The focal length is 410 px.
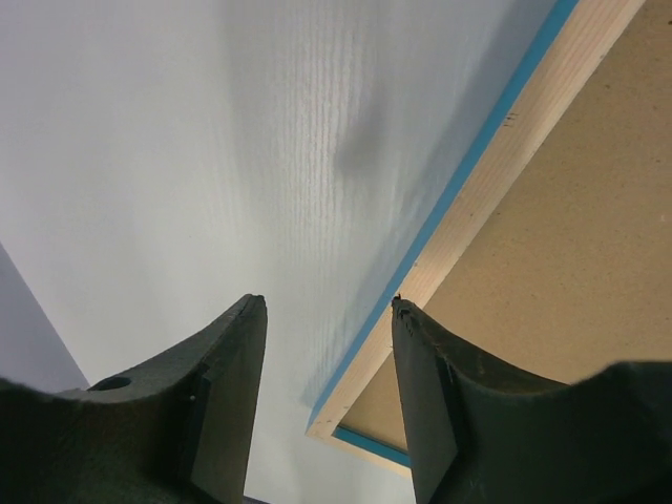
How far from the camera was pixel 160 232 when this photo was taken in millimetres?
225

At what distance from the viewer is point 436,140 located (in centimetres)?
15.3

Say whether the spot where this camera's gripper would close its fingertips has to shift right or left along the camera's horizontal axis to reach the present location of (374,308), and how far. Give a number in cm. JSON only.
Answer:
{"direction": "right", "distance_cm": 2.3}

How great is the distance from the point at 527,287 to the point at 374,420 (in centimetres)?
14.3

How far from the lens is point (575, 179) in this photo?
0.145 meters

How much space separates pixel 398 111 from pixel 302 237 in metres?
0.078

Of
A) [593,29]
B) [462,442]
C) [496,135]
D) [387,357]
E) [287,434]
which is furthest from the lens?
[287,434]

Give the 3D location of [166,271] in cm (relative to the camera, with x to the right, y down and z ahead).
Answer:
(-10.2, 1.0, 24.5)

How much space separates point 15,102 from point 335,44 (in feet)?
0.533

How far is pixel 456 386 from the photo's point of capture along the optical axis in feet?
0.250

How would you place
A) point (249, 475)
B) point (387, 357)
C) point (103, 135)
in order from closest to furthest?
point (103, 135) → point (387, 357) → point (249, 475)

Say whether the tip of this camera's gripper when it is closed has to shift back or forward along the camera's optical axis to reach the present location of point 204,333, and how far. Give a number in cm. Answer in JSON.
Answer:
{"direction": "back", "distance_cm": 4.6}

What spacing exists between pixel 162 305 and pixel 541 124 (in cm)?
23.7

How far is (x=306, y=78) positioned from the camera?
5.98 inches

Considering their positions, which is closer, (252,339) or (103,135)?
(252,339)

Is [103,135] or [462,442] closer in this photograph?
[462,442]

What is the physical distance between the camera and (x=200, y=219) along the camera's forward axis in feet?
0.694

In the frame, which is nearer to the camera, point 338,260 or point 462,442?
point 462,442

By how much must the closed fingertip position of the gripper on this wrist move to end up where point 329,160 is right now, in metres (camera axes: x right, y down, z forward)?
(0.000, -0.057, 0.022)

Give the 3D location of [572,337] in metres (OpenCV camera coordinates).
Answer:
(0.107, 0.038, 0.185)

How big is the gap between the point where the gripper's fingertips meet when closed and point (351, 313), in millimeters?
78

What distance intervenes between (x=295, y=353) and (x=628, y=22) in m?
0.222

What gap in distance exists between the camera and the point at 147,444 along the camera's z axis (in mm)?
57

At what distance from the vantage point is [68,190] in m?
0.223

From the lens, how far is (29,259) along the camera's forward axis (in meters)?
0.275

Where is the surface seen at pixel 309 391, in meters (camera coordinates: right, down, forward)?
(-0.019, 0.094, 0.283)

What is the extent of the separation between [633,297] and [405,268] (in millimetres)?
92
